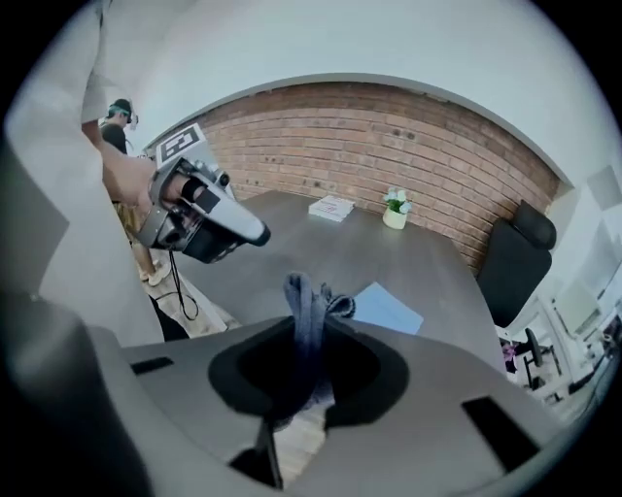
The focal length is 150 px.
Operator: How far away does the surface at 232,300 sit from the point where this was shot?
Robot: Approximately 29.6 cm.
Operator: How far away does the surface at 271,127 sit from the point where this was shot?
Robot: Approximately 78.2 cm.
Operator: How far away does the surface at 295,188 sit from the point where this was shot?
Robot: Approximately 93.8 cm.
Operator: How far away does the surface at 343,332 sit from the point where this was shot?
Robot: Approximately 7.4 cm.
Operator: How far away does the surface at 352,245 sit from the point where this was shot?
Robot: Approximately 51.0 cm.
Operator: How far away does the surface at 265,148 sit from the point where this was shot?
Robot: Approximately 87.3 cm.
